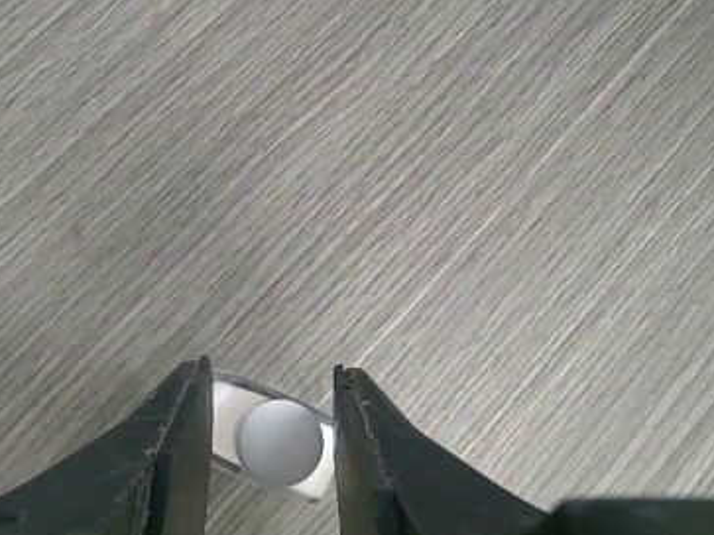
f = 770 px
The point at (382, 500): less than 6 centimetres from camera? Nope.
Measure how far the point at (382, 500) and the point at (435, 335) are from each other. 13.0 centimetres.
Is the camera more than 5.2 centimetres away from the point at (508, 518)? Yep.
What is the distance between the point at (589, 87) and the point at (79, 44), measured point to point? 14.8 centimetres.
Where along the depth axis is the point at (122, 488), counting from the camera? 8.3 centimetres.
